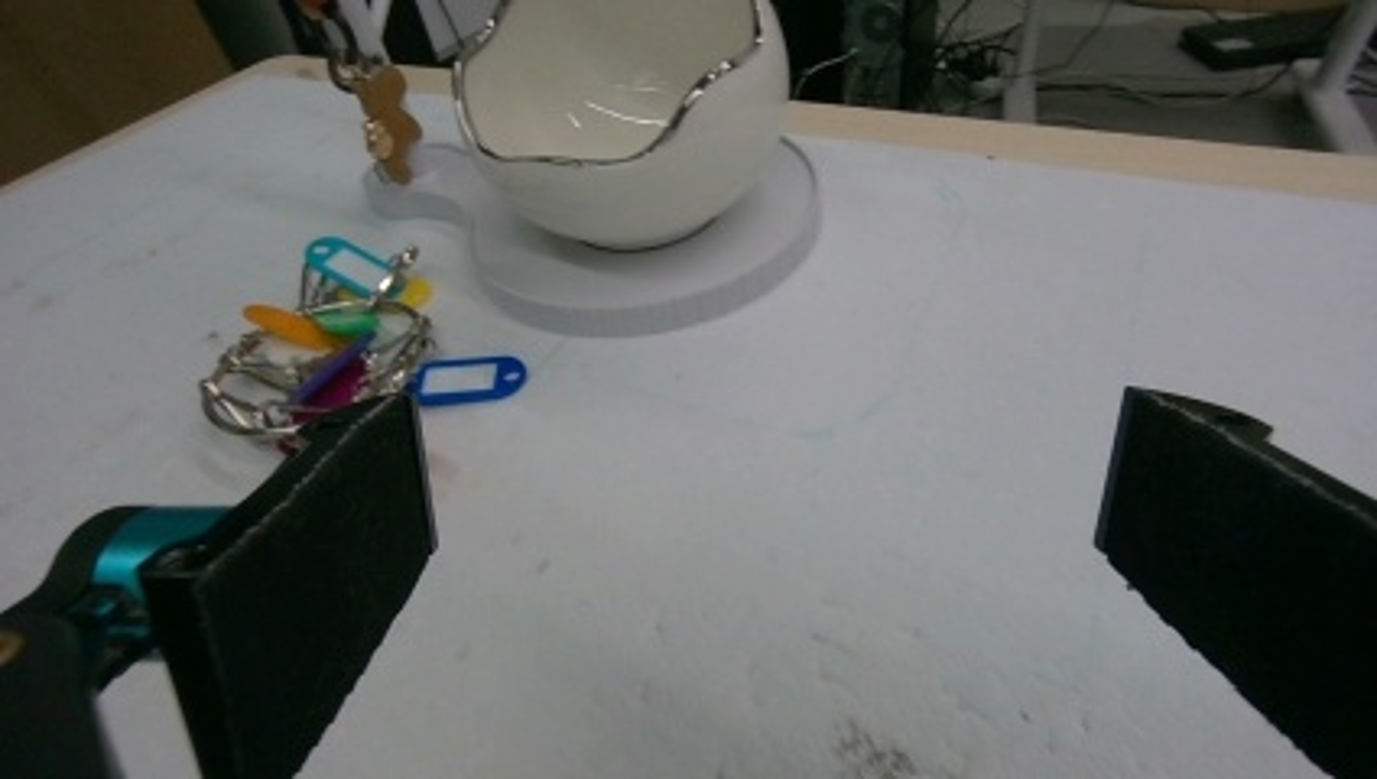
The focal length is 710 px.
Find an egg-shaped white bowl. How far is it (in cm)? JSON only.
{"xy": [625, 92], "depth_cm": 33.0}
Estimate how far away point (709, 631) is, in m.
0.20
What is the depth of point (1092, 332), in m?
0.26
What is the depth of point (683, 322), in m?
0.28
